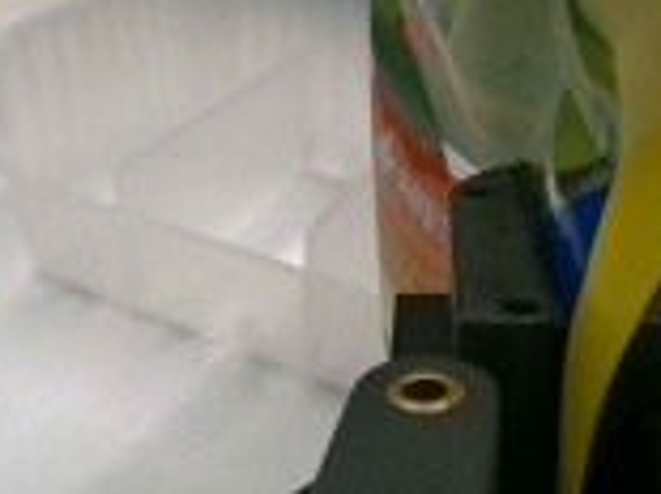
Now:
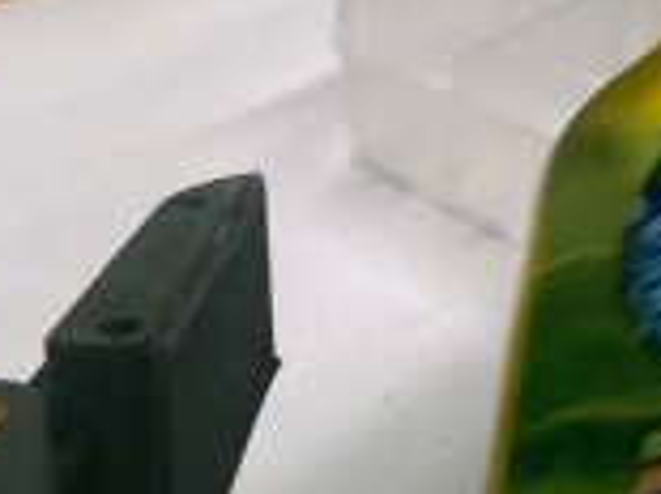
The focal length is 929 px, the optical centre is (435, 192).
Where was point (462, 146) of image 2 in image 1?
[138, 255]
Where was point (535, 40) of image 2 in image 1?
[209, 134]
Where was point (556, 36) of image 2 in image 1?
[234, 125]
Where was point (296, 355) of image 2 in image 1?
out of view
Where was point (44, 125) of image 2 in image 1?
out of view
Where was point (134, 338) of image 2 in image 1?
on the gripper
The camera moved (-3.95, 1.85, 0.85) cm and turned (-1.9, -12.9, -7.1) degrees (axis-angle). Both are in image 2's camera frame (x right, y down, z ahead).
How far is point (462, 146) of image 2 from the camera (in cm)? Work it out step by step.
Match in image 1: (138, 255)
Lens distortion: small
Corrected for the turn = (138, 255) rotated by (1.9, 12.9, 7.1) degrees = (353, 199)
Shift in x = 353 - 462 = -109 px
Pixels from centre = 353 - 435 = -82 px
Depth = (focal length · move right - pixels from centre · move ahead) / shift = (929 · (-3.95) - (-82) · 0.85) / (-109) = (-3669.55 - (-69.7)) / (-109) = -3599.85 / (-109) = 33.0 cm
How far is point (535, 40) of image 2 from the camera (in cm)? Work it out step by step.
Match in image 1: (209, 134)
Lens distortion: small
Corrected for the turn = (209, 134) rotated by (1.9, 12.9, 7.1) degrees = (432, 91)
Shift in x = 432 - 535 = -103 px
Pixels from centre = 432 - 435 = -3 px
Depth = (focal length · move right - pixels from centre · move ahead) / shift = (929 · (-3.95) - (-3) · 0.85) / (-103) = (-3669.55 - (-2.55)) / (-103) = -3667 / (-103) = 35.6 cm
